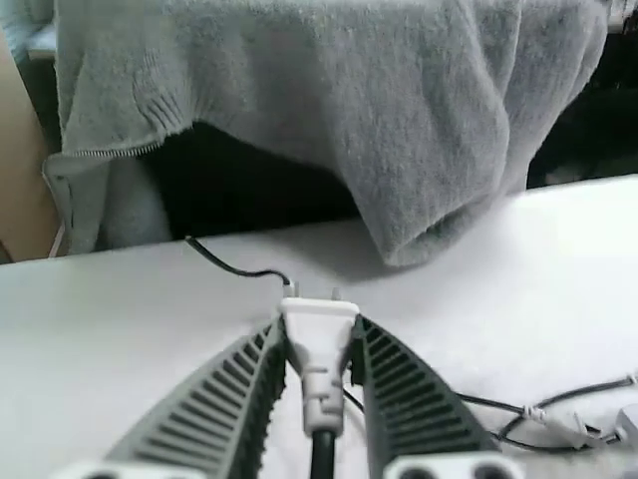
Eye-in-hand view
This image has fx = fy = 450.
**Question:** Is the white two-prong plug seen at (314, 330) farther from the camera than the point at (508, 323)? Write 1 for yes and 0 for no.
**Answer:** 0

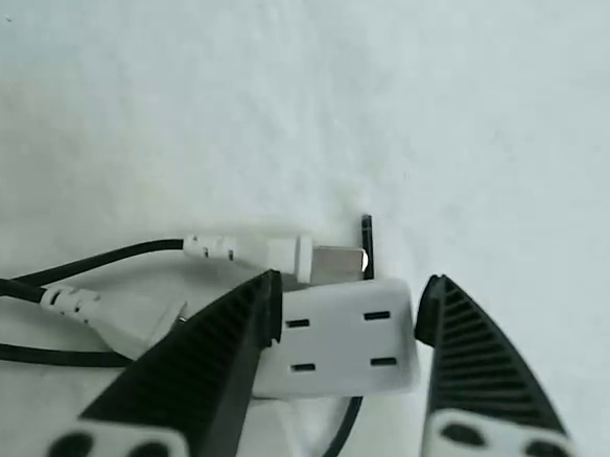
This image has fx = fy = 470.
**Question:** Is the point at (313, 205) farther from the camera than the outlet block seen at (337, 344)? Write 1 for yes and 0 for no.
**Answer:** 1

